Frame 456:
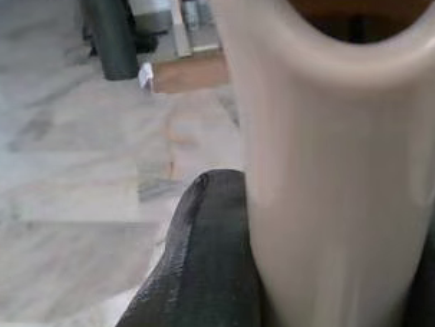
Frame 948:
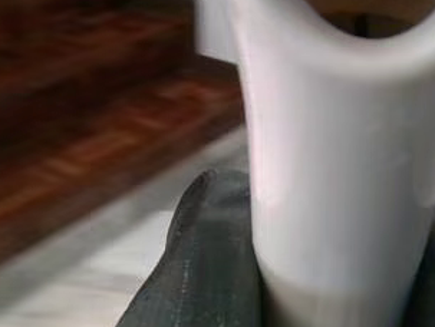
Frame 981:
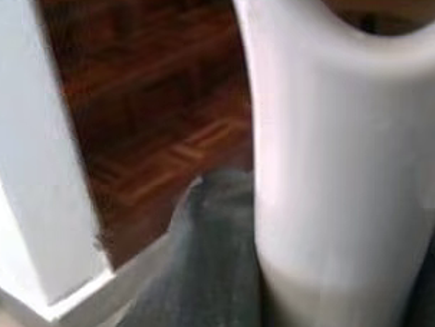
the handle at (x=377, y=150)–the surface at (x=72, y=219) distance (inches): 41.9
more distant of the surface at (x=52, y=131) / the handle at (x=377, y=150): surface at (x=52, y=131)
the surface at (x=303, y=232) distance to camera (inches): 2.5
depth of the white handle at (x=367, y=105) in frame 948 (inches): 2.1
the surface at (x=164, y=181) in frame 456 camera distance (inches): 57.0
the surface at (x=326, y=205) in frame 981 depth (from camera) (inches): 2.3
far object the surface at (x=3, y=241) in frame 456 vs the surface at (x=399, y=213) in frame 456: surface at (x=3, y=241) in frame 456
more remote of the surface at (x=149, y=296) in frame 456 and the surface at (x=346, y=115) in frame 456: surface at (x=149, y=296) in frame 456
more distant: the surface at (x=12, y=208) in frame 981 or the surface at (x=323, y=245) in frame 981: surface at (x=12, y=208) in frame 981
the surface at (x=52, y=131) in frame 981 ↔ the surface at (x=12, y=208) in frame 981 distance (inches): 5.5
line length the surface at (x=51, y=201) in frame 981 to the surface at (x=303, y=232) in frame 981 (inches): 40.0
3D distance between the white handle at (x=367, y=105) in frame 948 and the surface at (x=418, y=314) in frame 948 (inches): 1.2
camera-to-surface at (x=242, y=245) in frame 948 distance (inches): 3.0
